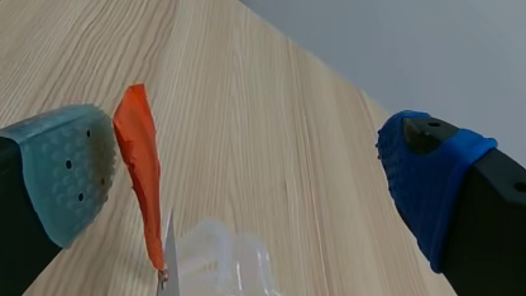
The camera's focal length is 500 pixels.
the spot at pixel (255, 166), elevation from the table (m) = 0.000
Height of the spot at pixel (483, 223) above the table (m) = 0.209
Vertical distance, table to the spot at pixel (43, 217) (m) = 0.153
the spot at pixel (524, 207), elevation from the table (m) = 0.219
